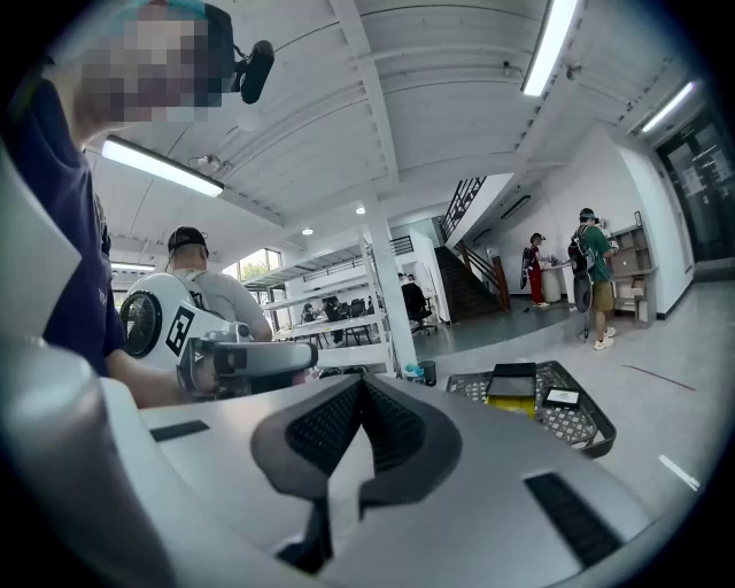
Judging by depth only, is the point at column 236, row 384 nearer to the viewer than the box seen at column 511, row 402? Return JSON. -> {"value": true}
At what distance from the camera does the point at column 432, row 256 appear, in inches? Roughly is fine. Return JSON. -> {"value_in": 153}
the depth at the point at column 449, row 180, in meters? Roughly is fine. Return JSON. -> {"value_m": 2.12}
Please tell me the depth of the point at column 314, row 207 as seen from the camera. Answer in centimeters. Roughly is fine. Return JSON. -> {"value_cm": 250}
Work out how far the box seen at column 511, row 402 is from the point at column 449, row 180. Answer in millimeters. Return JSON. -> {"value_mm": 2658}
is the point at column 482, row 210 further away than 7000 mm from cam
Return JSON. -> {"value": false}
